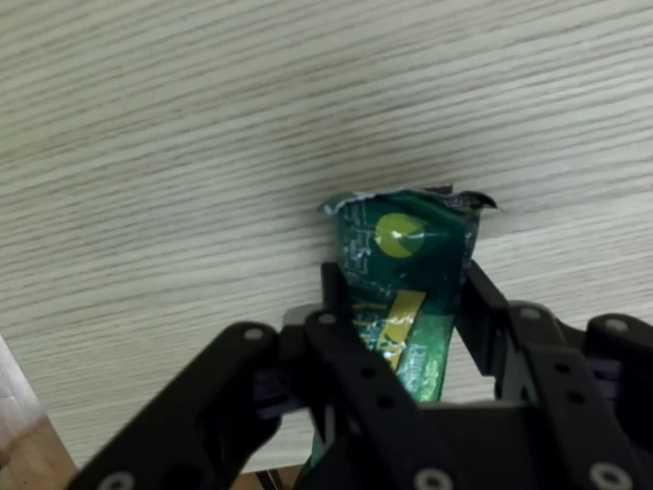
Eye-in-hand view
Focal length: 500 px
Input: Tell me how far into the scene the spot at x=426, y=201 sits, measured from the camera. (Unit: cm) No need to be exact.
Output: The depth is 14 cm.
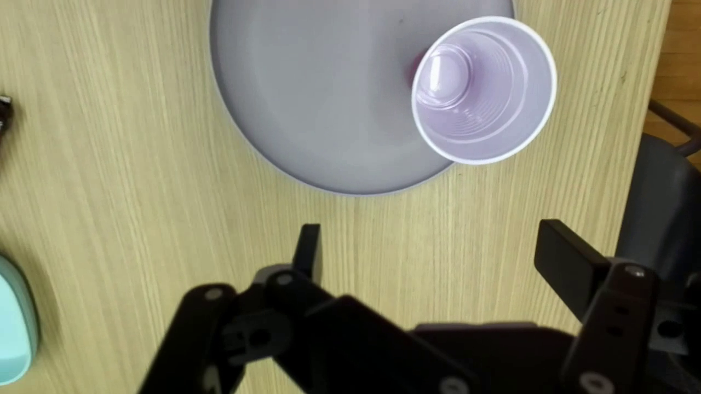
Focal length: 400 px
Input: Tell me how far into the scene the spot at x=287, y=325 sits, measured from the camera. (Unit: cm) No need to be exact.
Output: The depth is 11 cm.
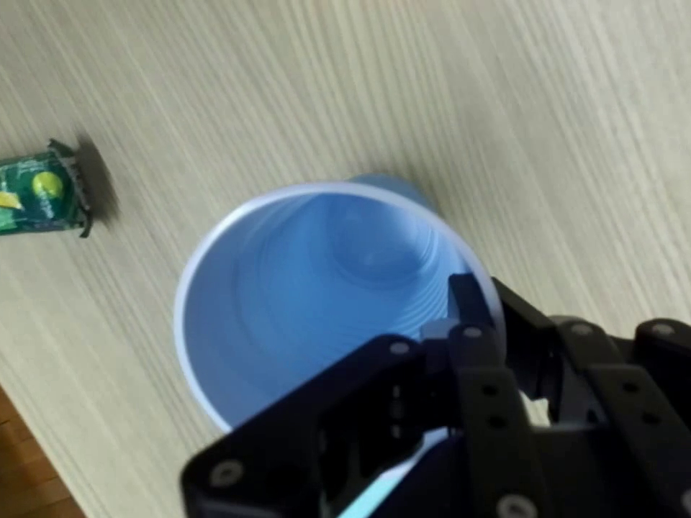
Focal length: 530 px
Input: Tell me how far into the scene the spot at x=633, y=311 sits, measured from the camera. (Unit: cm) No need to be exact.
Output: The depth is 27 cm.
